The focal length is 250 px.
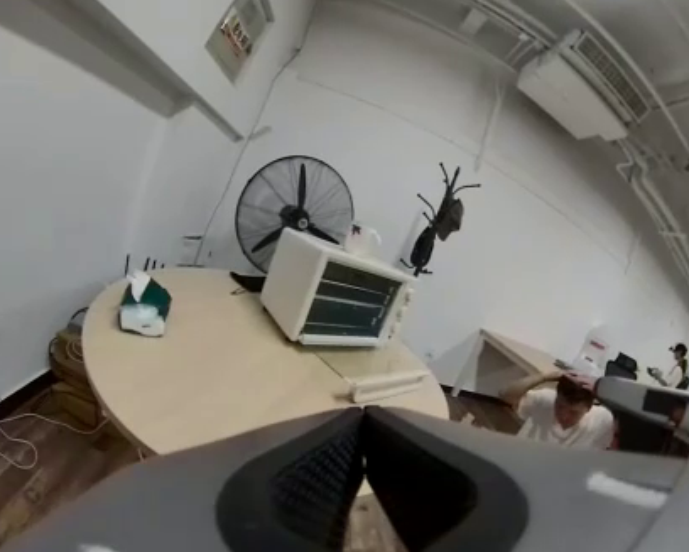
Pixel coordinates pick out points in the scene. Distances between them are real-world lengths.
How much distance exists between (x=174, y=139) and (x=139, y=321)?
1221 mm

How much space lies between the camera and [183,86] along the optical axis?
95.7 centimetres

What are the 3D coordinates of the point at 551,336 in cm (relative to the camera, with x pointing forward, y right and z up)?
(229.4, 229.4, -66.5)

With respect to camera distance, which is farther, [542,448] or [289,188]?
[289,188]

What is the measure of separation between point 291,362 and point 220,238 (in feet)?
5.27

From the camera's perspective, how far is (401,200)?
1.95m

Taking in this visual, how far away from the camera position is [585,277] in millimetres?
2213

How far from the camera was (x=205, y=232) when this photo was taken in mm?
1757

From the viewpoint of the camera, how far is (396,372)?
730 mm

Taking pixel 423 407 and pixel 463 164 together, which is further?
pixel 463 164

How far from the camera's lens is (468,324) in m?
2.18

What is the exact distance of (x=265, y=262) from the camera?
1547 millimetres

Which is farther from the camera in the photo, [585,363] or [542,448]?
[585,363]

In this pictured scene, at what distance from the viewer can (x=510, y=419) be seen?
6.916ft

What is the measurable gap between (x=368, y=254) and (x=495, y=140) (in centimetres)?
207.6

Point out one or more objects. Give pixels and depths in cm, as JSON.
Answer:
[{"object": "oven", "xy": [336, 291], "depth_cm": 70.7}]

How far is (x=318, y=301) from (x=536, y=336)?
2.71m

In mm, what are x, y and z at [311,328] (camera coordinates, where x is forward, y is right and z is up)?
(709, -94, -148)
